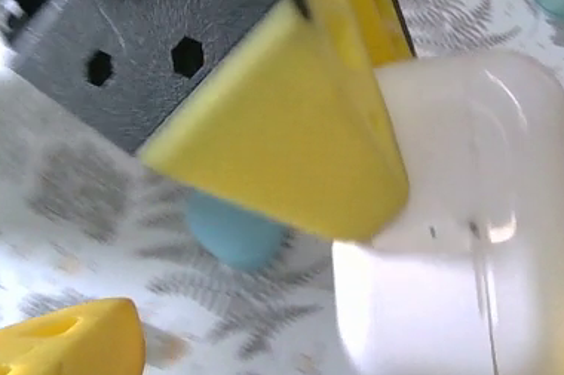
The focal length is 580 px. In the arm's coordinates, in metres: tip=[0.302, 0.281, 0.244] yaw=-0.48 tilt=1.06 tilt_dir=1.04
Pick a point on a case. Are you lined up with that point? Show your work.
Case: at (480, 252)
Where the gripper would land if lowered vertically: (372, 324)
Offset right in the picture ≈ 0.015 m
Offset up in the picture ≈ 0.008 m
Picture right, in the arm's axes = (cos(yaw), sin(yaw)) = (cos(-0.48), sin(-0.48)) = (0.887, -0.462)
Picture up, in the arm's axes = (-sin(yaw), cos(yaw)) = (0.462, 0.887)
Move = offset right · picture right + offset up · picture up = 0.015 · (0.887, -0.462) + 0.008 · (0.462, 0.887) = (0.017, 0.000) m
New position = tip + move = (0.302, 0.281) + (0.017, 0.000) = (0.319, 0.281) m
Length of the move = √(0.017² + 0.000²) = 0.017 m
Lined up (within 0.02 m)? 0.017 < 0.02, so yes
